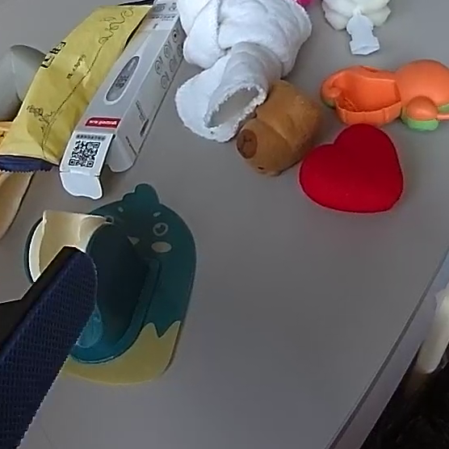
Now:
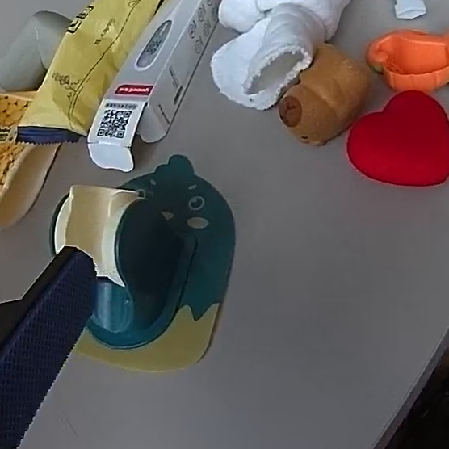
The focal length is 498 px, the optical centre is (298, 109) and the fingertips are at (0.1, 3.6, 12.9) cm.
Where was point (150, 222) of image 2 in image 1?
[117, 246]
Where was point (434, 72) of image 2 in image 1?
[383, 108]
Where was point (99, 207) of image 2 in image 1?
[70, 231]
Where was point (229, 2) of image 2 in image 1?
[193, 40]
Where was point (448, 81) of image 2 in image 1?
[397, 116]
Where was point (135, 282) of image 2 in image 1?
[104, 300]
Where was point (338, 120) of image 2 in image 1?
[292, 152]
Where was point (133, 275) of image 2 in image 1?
[103, 294]
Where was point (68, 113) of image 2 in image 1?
[41, 143]
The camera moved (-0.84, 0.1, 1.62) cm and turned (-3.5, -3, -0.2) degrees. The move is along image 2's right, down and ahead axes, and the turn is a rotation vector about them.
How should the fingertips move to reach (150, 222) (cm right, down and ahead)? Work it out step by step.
Same point in image 1: (117, 246)
Lens distortion: too large to triangulate
Depth by eye ≈ 17.6 cm
Right of the camera ≈ -5.5 cm
Down from the camera ≈ 4.2 cm
From the fingertips = (right, down, depth) - fingertips = (-5.5, 4.2, 17.6) - (0.1, 3.6, 12.9) = (-5.6, 0.6, 4.7) cm
Would closing now pinch that exact spot? no
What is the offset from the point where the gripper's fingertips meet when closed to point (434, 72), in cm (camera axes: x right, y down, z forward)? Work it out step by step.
Same point in image 1: (383, 108)
Lens distortion: too large to triangulate
Depth by eye ≈ 23.8 cm
Right of the camera ≈ 6.7 cm
Down from the camera ≈ -1.8 cm
From the fingertips = (right, down, depth) - fingertips = (6.7, -1.8, 23.8) - (0.1, 3.6, 12.9) = (6.6, -5.4, 10.9) cm
Would closing now pinch that exact spot? no
